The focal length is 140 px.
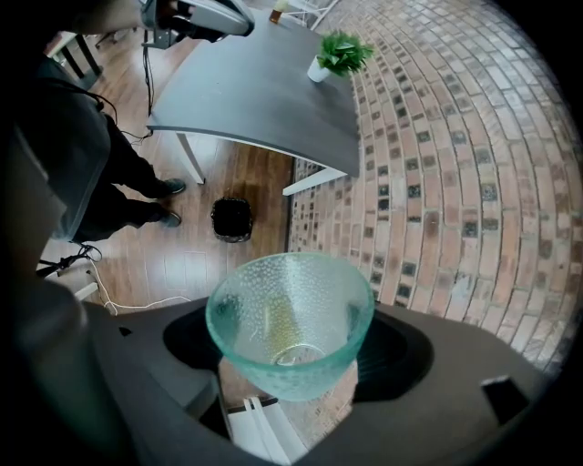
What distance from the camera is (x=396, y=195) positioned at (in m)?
0.414

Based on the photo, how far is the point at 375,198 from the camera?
0.492 metres

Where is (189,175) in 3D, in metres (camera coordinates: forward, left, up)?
(0.910, 0.809, 0.440)

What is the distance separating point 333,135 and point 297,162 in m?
0.698

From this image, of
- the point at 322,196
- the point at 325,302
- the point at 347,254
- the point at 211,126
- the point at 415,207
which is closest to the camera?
the point at 325,302

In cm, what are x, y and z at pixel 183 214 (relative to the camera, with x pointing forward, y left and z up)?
(92.0, 84.9, 12.4)

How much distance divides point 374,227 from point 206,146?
1.320 meters

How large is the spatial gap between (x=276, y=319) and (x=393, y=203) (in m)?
0.530

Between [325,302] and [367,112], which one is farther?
[367,112]

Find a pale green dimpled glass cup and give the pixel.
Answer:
(290, 299)

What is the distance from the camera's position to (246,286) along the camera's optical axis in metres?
0.096

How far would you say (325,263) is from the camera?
0.316 ft

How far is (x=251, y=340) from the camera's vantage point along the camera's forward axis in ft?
0.304

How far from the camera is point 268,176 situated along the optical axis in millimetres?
1153

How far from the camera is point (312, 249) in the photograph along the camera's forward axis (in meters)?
0.862

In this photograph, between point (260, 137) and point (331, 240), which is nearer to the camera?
point (260, 137)

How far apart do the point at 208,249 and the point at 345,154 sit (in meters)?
1.133

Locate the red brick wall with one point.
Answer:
(438, 181)

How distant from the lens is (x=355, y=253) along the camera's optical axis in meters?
0.570
